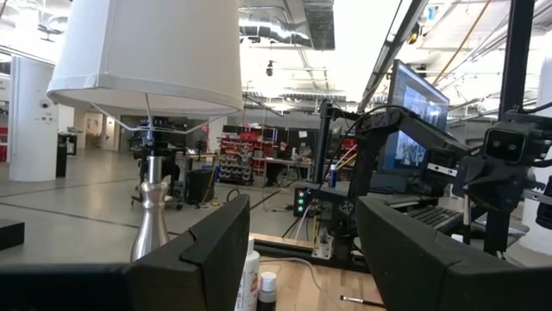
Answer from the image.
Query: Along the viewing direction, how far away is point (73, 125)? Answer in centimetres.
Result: Close to 553.1cm.
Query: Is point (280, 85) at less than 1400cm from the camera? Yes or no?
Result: yes
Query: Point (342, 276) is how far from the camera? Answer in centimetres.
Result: Somewhere near 72.4cm.
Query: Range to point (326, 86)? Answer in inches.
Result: Approximately 218.7in.
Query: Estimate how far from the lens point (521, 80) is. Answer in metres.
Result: Depth: 0.707m.
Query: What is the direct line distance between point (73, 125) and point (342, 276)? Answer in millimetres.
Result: It comes to 6498mm.
